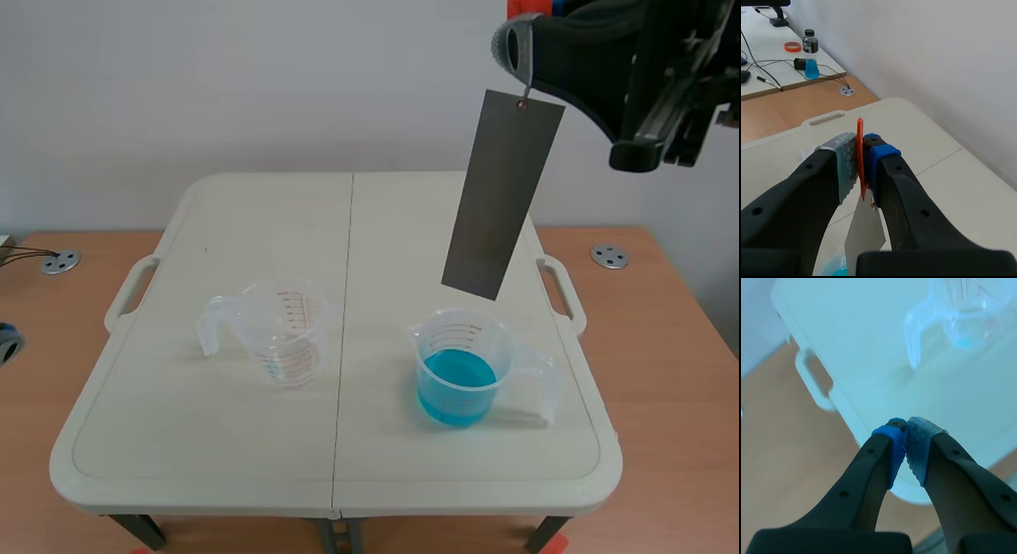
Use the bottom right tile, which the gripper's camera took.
Q: Let me know the depth of pixel (934, 426). (in millimeters) Roughly is fine.
A: 112mm from the camera.
Q: Tell me the distance between the camera and pixel (907, 504). (in millimeters) Roughly is fine.
A: About 487mm from the camera.
Q: When you look at this photo, can you tell me which of the two, pixel (908, 429) or pixel (957, 462), is positioned farther away from the camera that took it?
A: Pixel (908, 429) lies farther out.
Q: What margin of depth does pixel (864, 306) have over pixel (1014, 452) in millimeters? Roughly is fine.
A: Looks like 142mm.
Q: Determine the distance from pixel (957, 462) to pixel (864, 306). (in millimeters) Roughly is fine.
A: Around 380mm, point to point.
Q: distance from camera to pixel (825, 404) in millimeters? Roughly is fine.
A: Depth: 364mm.
Q: Find the distance between pixel (907, 504) and pixel (934, 426). (in millimeters) Roughly is fine.
A: That's roughly 421mm.
